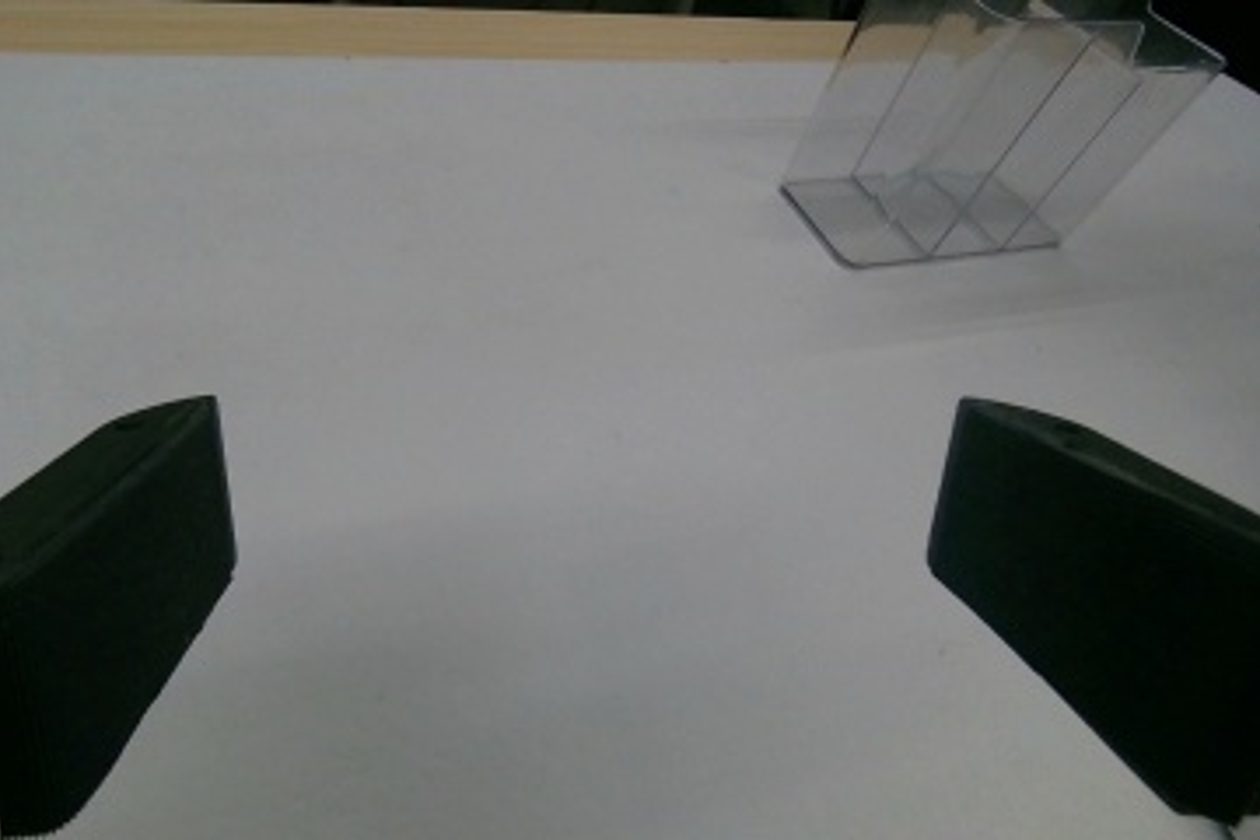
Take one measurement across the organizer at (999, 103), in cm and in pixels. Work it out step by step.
Real span ≈ 14.0 cm
Edges: (806, 133), (1160, 133)
Span in the image = 1160 - 806 = 354 px
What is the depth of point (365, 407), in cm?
22.8
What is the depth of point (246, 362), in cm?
23.0
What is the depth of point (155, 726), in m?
0.16
